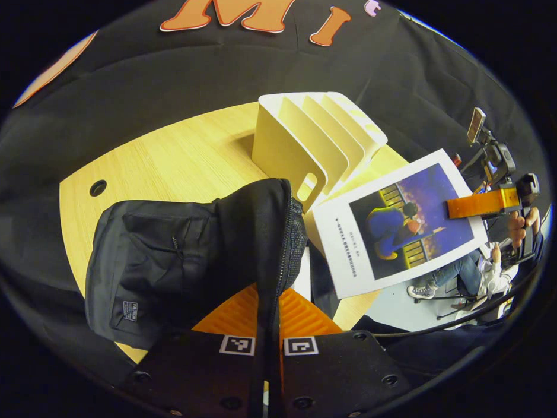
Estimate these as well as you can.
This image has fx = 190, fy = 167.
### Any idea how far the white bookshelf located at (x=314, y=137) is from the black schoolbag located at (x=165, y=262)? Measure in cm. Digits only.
40.6

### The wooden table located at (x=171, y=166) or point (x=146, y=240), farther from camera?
wooden table located at (x=171, y=166)

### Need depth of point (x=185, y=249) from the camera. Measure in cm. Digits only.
27.4

